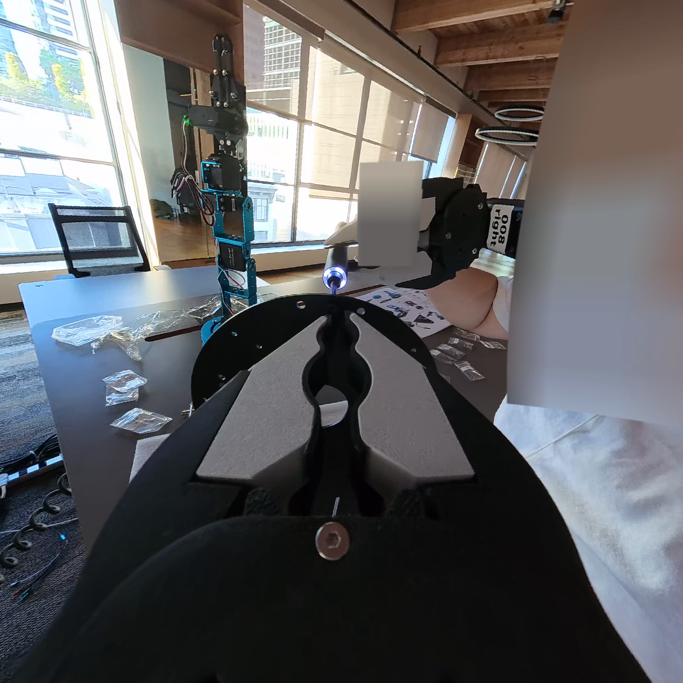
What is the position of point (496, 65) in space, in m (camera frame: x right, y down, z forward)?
(2.694, -4.808, 4.994)

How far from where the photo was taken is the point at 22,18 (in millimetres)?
2049

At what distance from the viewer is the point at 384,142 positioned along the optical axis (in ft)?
16.350

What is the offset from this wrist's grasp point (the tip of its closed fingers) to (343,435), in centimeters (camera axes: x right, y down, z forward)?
(0.2, 7.1, 2.1)

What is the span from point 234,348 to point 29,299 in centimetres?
192.5

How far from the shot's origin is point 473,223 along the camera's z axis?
265 mm

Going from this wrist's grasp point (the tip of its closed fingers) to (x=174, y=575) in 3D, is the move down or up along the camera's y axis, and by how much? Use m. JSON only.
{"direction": "down", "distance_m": 0.052}

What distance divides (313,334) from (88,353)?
599mm

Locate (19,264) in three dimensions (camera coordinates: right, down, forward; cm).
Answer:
(-284.0, -67.8, 252.3)

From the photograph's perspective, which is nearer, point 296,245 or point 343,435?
point 343,435

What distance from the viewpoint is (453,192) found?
0.246 metres

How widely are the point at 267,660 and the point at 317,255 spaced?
4911 mm

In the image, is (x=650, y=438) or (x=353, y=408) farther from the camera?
(x=650, y=438)

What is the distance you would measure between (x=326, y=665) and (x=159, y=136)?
3269 millimetres

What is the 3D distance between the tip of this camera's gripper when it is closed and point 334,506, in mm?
105

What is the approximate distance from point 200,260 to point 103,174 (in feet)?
3.637

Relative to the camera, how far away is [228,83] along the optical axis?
13.74 inches

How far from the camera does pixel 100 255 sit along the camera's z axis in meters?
2.013

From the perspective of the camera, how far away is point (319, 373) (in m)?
0.105

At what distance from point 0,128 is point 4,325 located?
150.9 cm

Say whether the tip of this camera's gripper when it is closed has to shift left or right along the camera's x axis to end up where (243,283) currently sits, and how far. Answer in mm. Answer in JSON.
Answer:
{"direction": "left", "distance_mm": 166}

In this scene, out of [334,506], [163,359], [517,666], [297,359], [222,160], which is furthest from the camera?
[163,359]

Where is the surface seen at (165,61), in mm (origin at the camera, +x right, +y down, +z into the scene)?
(-1371, -2182, 2230)

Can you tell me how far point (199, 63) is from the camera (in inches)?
97.15

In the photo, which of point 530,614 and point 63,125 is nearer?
point 530,614

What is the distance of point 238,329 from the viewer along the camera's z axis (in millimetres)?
150

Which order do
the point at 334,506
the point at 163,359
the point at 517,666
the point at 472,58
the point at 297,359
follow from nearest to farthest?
1. the point at 517,666
2. the point at 297,359
3. the point at 334,506
4. the point at 163,359
5. the point at 472,58
